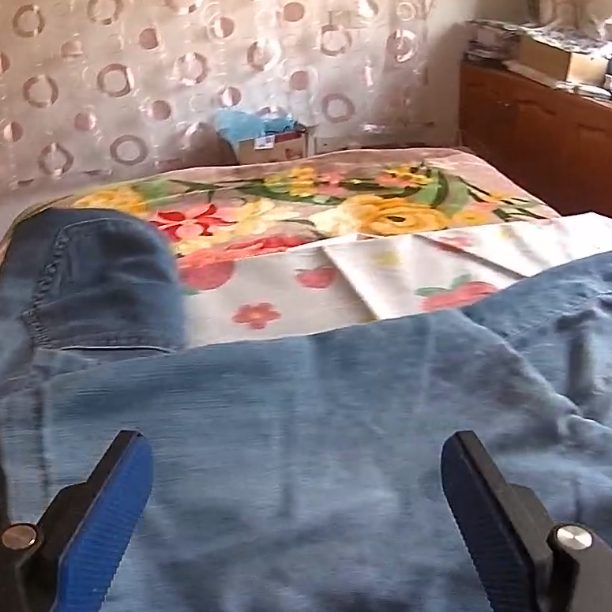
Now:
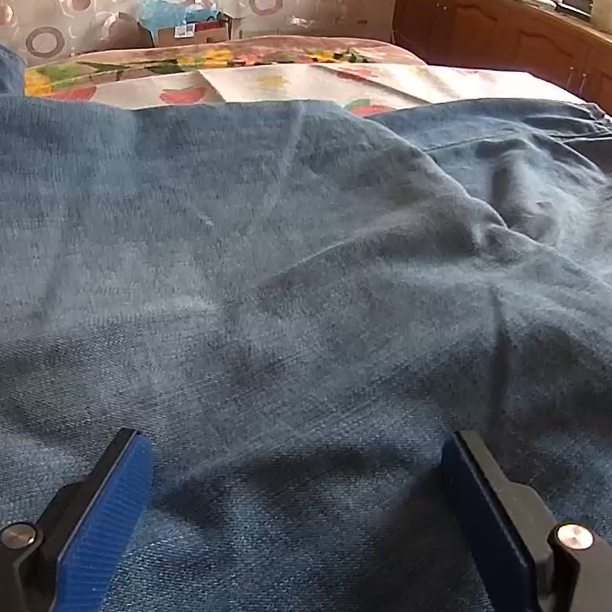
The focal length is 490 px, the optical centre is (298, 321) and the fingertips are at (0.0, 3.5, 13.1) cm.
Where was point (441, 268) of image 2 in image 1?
[538, 457]
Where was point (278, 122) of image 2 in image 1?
[416, 338]
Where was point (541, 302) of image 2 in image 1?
[603, 481]
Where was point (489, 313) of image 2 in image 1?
[571, 490]
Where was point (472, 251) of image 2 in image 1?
[558, 439]
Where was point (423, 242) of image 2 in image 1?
[525, 437]
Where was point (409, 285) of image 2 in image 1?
[518, 472]
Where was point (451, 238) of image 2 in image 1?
[544, 431]
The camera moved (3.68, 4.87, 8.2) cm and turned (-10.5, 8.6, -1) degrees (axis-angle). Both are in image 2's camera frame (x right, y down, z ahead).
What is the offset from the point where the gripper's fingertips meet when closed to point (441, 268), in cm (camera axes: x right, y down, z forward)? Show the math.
Match in image 1: (538, 457)
Lens distortion: too large to triangulate
Estimated depth: about 16.0 cm
Right of the camera: about 4.9 cm
Down from the camera: about -1.8 cm
Offset = (right, down, depth) - fingertips = (4.9, -1.8, 16.0) - (0.0, 3.5, 13.1) = (4.9, -5.3, 2.9) cm
If I closed now, would that point be between the fingertips? no
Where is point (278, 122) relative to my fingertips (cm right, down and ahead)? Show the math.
Match in image 1: (416, 338)
Lens distortion: too large to triangulate
Estimated depth: about 21.2 cm
Right of the camera: about -0.9 cm
Down from the camera: about -9.2 cm
Offset = (right, down, depth) - fingertips = (-0.9, -9.2, 21.2) - (0.0, 3.5, 13.1) = (-0.9, -12.7, 8.1) cm
If I closed now, would that point be between the fingertips? no
